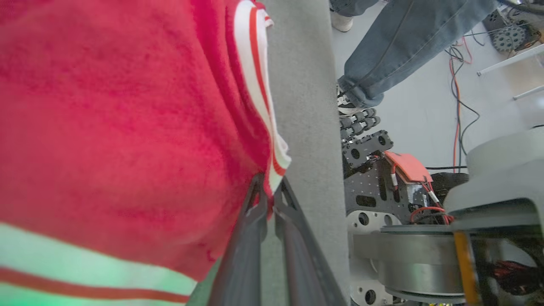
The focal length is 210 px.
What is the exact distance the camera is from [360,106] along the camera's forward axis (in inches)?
24.24

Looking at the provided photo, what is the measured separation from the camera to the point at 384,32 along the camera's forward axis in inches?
18.80

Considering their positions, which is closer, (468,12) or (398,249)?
(398,249)

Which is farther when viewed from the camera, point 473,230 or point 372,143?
point 372,143

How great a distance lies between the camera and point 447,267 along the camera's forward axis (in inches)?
10.35

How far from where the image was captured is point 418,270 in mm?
277

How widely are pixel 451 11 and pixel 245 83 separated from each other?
515 millimetres

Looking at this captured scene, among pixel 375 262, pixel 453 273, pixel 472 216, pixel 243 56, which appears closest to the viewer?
pixel 243 56

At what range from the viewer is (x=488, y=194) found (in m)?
0.18

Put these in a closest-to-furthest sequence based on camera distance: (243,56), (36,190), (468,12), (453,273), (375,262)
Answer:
(36,190), (243,56), (453,273), (375,262), (468,12)

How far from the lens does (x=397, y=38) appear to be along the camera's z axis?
1.527 ft

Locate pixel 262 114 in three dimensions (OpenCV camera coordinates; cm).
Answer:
(-0.5, -2.0, 12.7)

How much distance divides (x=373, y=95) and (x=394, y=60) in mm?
126

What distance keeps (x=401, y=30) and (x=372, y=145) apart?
26.6 centimetres

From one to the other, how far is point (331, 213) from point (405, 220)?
1.276 feet

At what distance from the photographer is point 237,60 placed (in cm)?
12.6

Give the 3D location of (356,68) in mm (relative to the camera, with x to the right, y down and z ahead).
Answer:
(237, -217, 572)

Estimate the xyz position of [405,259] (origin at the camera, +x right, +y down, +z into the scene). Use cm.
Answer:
(19.1, 15.9, 29.0)

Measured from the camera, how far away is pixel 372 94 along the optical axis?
60.6 centimetres

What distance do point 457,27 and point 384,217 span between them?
0.43 meters

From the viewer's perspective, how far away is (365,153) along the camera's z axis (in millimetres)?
445

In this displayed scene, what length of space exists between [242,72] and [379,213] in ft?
1.38

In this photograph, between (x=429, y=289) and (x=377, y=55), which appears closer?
(x=429, y=289)
